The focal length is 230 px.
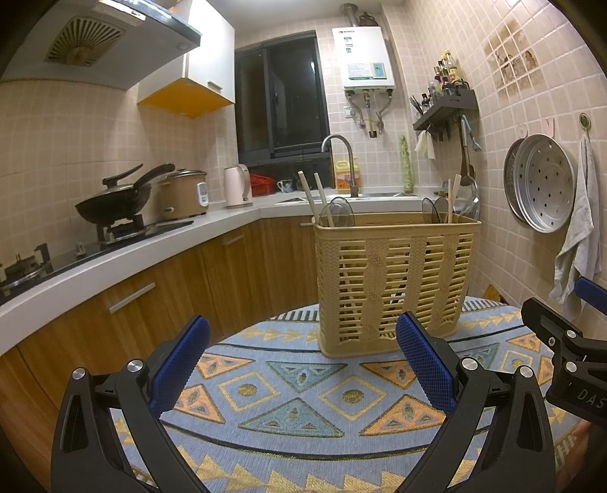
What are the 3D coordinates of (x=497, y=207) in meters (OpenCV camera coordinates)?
(0.763, -0.173, 0.665)

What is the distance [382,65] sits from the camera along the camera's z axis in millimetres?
1083

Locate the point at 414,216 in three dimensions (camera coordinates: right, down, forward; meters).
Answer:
(0.140, -0.044, 0.267)

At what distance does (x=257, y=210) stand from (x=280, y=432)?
96.6 cm

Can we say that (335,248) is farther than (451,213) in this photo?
No

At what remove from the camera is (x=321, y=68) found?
4.214 ft

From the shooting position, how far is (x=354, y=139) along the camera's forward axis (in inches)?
55.48

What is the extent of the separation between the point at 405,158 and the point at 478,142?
2.127 feet

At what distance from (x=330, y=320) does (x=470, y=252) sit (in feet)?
0.568

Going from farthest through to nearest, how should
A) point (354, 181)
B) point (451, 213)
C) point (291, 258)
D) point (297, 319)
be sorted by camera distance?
point (354, 181), point (291, 258), point (297, 319), point (451, 213)

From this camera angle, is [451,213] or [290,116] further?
[290,116]

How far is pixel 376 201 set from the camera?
942 mm

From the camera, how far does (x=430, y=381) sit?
0.217 feet

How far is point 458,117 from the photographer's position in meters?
0.718

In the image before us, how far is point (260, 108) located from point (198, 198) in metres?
0.975

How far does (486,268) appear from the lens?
2.556 ft

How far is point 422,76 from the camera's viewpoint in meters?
1.027
